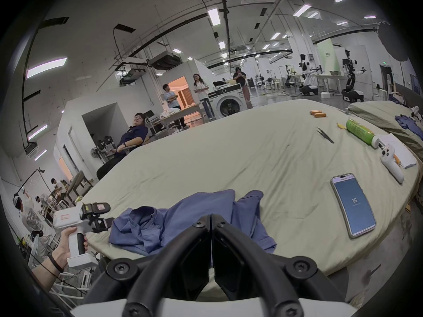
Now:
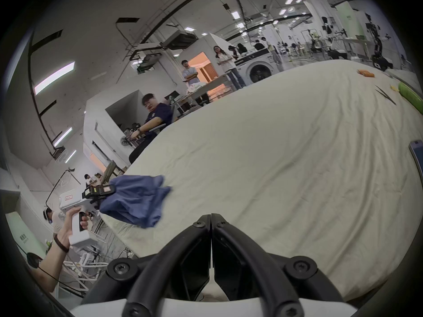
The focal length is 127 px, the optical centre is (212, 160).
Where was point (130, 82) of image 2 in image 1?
[110, 93]
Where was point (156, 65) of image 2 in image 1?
[138, 81]
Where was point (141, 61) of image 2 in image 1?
[125, 74]
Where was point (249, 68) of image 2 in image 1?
[220, 101]
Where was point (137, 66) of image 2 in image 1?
[120, 77]
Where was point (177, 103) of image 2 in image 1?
[151, 123]
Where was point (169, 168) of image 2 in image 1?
[135, 188]
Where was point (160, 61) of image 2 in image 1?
[142, 78]
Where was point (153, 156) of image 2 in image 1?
[122, 175]
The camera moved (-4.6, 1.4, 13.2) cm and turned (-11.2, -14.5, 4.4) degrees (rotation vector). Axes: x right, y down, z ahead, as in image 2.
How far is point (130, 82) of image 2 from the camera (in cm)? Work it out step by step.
In image 1: (110, 93)
Lens distortion: too large to triangulate
Depth by eye ≈ 422.0 cm
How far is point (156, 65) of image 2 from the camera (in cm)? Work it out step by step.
In image 1: (138, 81)
Lens distortion: too large to triangulate
Depth by eye ≈ 533.4 cm
